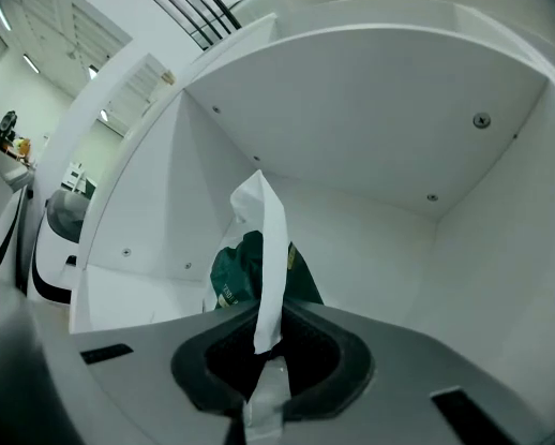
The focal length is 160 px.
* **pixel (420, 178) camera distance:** 15 cm
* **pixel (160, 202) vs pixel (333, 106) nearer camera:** pixel (333, 106)
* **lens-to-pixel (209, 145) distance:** 26 cm
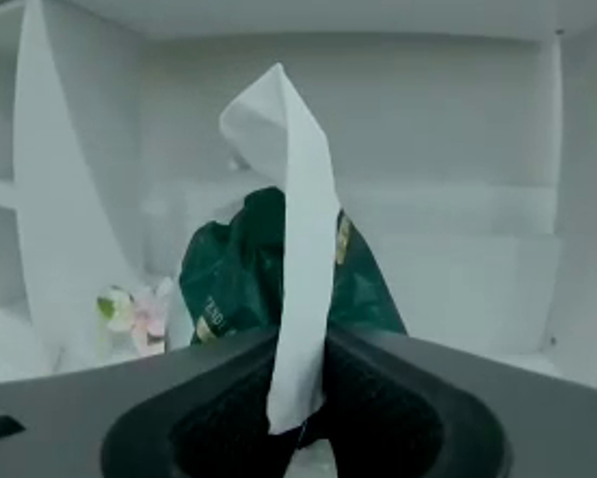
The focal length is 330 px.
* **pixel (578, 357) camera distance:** 38 cm
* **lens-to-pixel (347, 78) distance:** 46 cm
